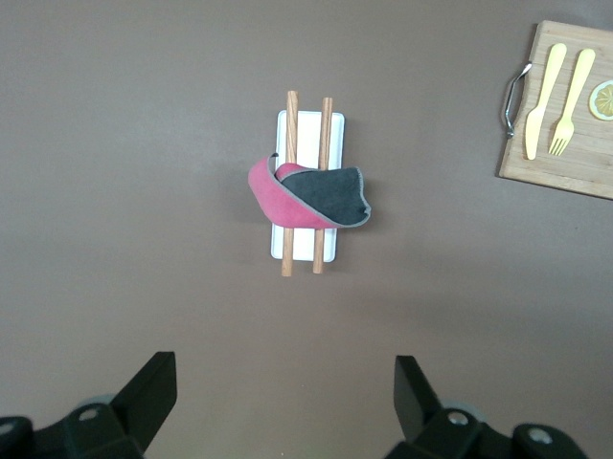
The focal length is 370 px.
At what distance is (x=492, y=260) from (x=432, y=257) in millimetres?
100

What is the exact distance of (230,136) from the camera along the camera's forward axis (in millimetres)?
609

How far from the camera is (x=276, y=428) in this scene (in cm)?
66.2

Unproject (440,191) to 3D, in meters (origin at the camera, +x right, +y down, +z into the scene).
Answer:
(0.213, -0.068, 0.605)

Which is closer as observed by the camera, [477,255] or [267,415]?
[477,255]

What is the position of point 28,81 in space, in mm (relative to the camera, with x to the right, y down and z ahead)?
(-467, -252, 611)

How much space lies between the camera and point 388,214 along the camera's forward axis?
24.11 inches

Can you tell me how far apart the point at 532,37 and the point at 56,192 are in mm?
818

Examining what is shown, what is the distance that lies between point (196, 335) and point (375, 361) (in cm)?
31.6

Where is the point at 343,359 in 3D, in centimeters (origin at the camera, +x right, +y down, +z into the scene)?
(5.9, 21.8, 64.3)

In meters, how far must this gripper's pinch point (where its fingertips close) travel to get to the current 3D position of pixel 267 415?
0.565

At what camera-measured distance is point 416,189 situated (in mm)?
606

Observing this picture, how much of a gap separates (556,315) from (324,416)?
1.421 ft

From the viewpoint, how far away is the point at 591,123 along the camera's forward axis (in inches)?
22.44

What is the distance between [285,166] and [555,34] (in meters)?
0.464

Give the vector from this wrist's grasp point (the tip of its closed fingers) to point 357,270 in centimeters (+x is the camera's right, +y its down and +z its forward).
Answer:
(9.1, -0.1, 46.0)

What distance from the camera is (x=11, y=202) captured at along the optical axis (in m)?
0.635

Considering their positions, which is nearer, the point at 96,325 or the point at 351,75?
the point at 351,75

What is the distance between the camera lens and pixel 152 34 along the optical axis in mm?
595

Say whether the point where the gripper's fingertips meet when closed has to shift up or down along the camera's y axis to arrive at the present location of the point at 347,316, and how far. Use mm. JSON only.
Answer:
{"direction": "down", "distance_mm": 80}

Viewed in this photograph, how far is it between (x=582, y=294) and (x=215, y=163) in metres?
0.648

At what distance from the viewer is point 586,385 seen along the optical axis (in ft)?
2.066

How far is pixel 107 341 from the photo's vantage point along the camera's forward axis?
0.656 metres

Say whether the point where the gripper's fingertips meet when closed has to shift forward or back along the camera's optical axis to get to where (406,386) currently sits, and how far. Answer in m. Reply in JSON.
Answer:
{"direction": "back", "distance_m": 0.034}
